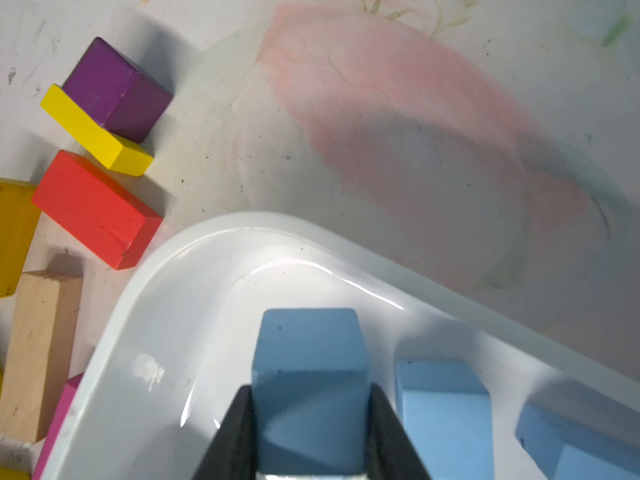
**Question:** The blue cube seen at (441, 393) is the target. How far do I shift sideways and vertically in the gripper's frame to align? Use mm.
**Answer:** 48 mm right, 23 mm down

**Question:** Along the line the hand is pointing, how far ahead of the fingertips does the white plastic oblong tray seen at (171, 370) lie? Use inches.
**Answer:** 1.7 in

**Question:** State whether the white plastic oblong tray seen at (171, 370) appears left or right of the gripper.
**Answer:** Left

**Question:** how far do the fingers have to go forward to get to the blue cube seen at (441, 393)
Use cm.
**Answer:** 1.9 cm

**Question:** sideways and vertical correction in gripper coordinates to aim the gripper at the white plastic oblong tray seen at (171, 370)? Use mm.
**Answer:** 60 mm left, 44 mm down

